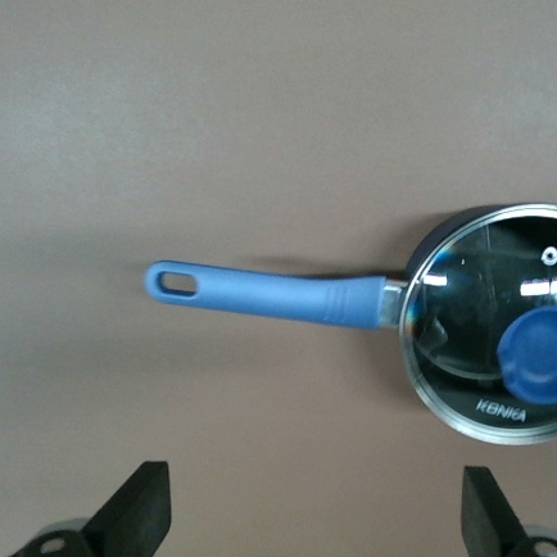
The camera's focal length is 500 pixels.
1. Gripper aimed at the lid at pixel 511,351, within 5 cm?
No
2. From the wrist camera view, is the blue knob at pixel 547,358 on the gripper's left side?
No
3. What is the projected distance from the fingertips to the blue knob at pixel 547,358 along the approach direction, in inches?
5.5 in
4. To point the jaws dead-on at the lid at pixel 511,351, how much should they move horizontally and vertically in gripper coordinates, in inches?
Right by 4.3 in and up by 0.9 in
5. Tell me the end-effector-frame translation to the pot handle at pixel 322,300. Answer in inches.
Left by 0.3 in, up by 2.0 in and forward by 6.9 in
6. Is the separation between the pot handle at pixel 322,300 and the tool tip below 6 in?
No
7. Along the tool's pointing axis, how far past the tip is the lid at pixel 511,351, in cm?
13.7 cm
